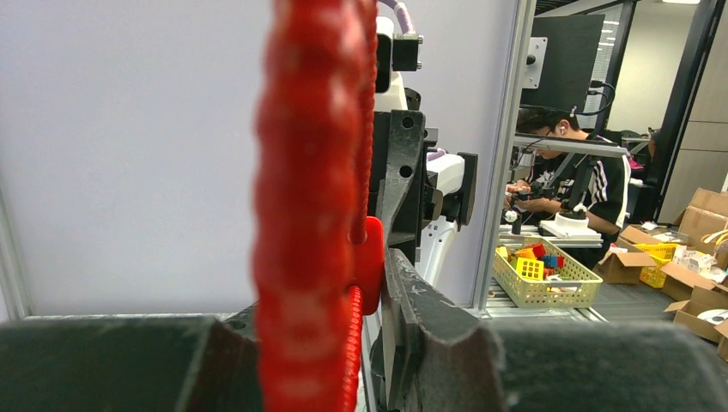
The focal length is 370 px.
How far would I have to move to get from pixel (375, 263) to pixel (461, 126) in a straight line, in centimetres?
=> 72.1 centimeters
Depth estimate for pixel (15, 187), please. Give it in centimetres.
=> 73.1 centimeters
From the camera's point of view, which is nearer: pixel (695, 270) or pixel (676, 115)?
=> pixel (695, 270)
Depth reading at pixel (375, 263), in centimetres?
=> 11.8 centimeters
What's the range from the camera to pixel (111, 164), in centimetres?
=> 73.9 centimeters
